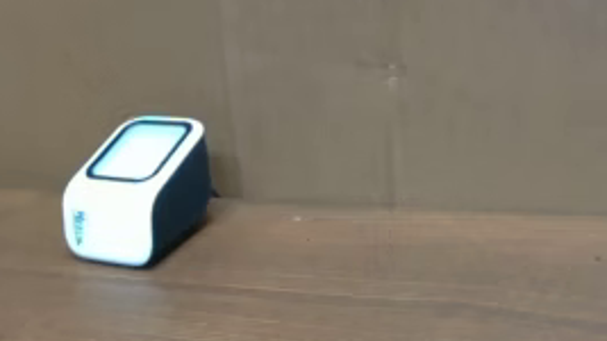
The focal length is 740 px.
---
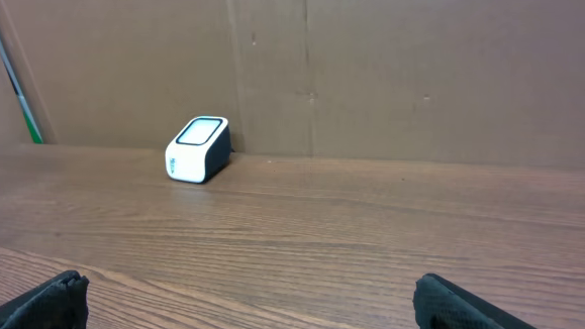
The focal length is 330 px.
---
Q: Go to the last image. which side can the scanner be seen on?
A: left
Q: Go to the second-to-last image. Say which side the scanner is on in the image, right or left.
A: left
